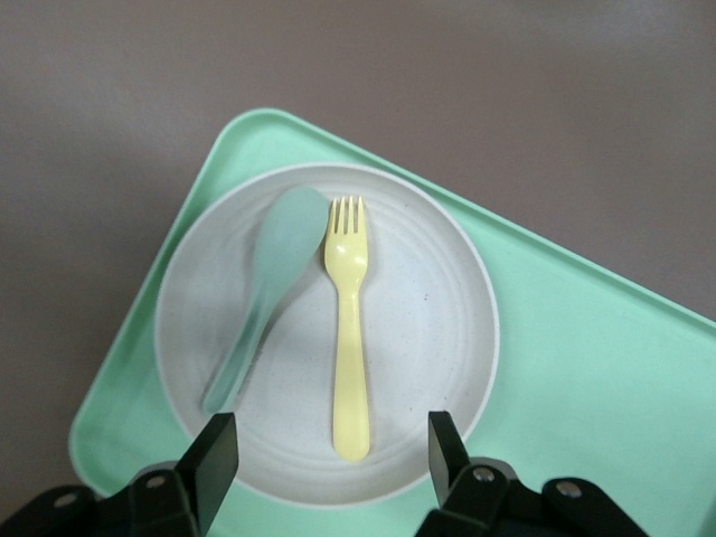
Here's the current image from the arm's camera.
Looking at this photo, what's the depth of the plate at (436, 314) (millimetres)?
264 mm
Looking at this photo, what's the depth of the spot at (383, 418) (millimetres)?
264 mm
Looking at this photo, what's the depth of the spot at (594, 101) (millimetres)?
270 mm
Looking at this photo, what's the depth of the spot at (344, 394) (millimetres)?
259 mm
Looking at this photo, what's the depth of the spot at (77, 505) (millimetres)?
100 mm
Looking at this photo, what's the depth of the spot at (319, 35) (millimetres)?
281 mm
